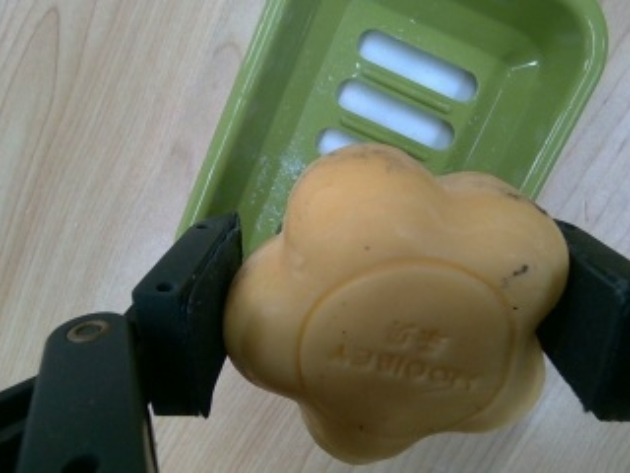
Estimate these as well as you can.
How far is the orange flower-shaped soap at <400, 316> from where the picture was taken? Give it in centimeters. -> The depth is 6.1cm.
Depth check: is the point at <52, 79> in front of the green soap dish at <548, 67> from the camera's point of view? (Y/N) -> N.
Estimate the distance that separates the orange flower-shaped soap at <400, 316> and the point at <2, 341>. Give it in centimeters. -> Around 18.8cm, point to point.
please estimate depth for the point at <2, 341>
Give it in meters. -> Somewhere near 0.181m.
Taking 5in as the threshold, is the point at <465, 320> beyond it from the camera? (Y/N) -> N.
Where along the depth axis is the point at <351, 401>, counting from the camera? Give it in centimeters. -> Close to 6.7cm.
